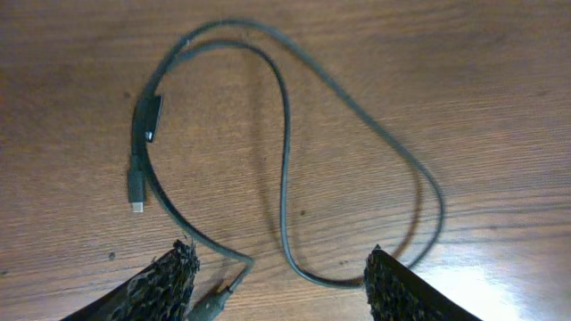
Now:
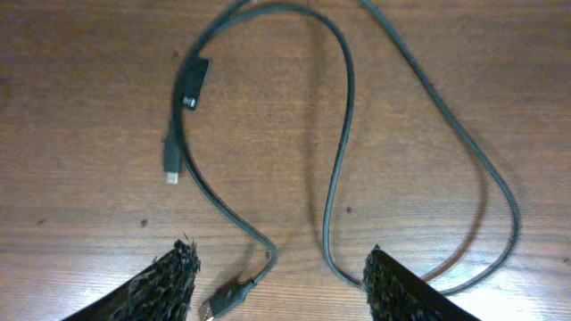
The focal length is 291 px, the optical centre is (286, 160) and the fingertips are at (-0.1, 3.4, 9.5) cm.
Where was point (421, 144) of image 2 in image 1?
[356, 146]
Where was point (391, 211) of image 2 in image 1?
[341, 209]
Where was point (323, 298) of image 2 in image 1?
[293, 301]
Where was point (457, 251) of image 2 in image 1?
[405, 235]
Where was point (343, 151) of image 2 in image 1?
[287, 161]
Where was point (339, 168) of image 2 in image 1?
[286, 177]
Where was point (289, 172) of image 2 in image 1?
[244, 186]
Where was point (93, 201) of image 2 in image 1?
[57, 243]
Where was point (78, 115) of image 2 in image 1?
[36, 161]
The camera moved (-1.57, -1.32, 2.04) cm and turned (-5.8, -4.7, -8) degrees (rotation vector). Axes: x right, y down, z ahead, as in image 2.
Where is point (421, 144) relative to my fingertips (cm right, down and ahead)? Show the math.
In image 1: (356, 146)
Lens distortion: small
Without the rotation = (356, 146) rotated by (5.8, 4.7, 8) degrees = (386, 128)
Shift in x = 386 - 421 = -35 px
Pixels from centre = 386 - 286 = 100 px
Depth = (focal length · move right - pixels from centre · move ahead) / shift = (291 · (-1.57) - 100 · 2.04) / (-35) = (-456.87 - 204) / (-35) = -660.87 / (-35) = 18.9 cm
Right of the camera = (x - centre x) · depth / focal length = (421 - 286) · 18.9 / 291 = 8.8 cm
Down from the camera = (y - centre y) · depth / focal length = (144 - 160) · 18.9 / 291 = -1.0 cm
From the fingertips = (right, down, depth) - fingertips = (8.8, -1.0, 18.9) - (-0.1, 3.4, 9.5) = (8.9, -4.4, 9.4) cm
Between the fingers? no
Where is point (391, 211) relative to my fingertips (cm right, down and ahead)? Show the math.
In image 1: (341, 209)
Lens distortion: small
Without the rotation = (341, 209) rotated by (5.8, 4.7, 8) degrees = (360, 189)
Shift in x = 360 - 391 = -31 px
Pixels from centre = 360 - 286 = 74 px
Depth = (focal length · move right - pixels from centre · move ahead) / shift = (291 · (-1.57) - 74 · 2.04) / (-31) = (-456.87 - 150.96) / (-31) = -607.83 / (-31) = 19.6 cm
Right of the camera = (x - centre x) · depth / focal length = (391 - 286) · 19.6 / 291 = 7.1 cm
Down from the camera = (y - centre y) · depth / focal length = (211 - 160) · 19.6 / 291 = 3.4 cm
From the fingertips = (right, down, depth) - fingertips = (7.1, 3.4, 19.6) - (-0.1, 3.4, 9.5) = (7.2, 0.0, 10.1) cm
Between the fingers? no
